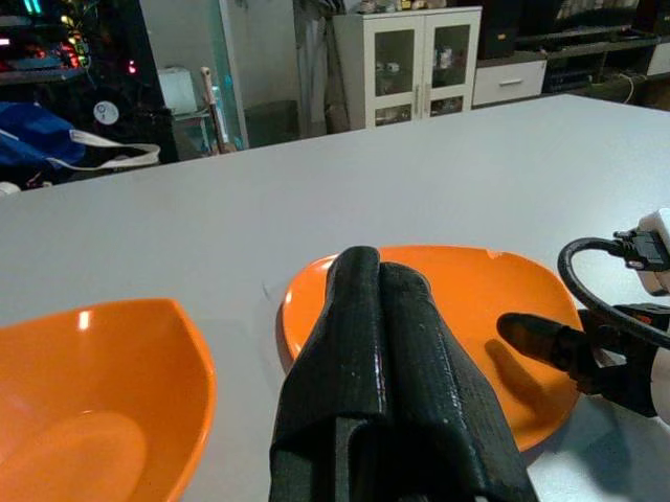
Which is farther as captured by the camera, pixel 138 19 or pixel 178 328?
pixel 138 19

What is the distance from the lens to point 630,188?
0.51 m

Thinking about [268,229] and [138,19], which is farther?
[138,19]

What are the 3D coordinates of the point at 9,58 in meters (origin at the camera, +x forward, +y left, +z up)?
(0.995, 0.783, 0.455)

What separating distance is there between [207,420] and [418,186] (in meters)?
0.44

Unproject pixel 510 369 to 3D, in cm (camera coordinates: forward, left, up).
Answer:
(27.9, -11.3, -8.0)

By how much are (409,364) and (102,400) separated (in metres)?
0.27

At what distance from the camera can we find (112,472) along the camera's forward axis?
0.747 ft

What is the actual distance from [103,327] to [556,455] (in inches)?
11.15

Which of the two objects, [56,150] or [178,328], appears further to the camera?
[56,150]

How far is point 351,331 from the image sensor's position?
2.63 inches

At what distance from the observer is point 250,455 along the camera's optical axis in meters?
0.23

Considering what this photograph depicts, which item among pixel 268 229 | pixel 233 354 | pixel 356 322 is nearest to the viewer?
pixel 356 322

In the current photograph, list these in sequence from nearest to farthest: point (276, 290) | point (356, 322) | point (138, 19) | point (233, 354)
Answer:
point (356, 322) < point (233, 354) < point (276, 290) < point (138, 19)

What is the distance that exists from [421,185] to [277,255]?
244mm

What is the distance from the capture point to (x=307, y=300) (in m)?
0.35

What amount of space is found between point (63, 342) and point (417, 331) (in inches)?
11.05

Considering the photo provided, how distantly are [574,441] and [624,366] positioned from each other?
5.0 cm

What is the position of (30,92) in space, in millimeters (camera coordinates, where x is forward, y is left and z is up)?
(855, 632, 321)

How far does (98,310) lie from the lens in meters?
0.28

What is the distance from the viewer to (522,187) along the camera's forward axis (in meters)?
0.54

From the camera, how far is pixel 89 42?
105.9 centimetres

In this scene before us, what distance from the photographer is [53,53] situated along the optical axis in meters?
1.03
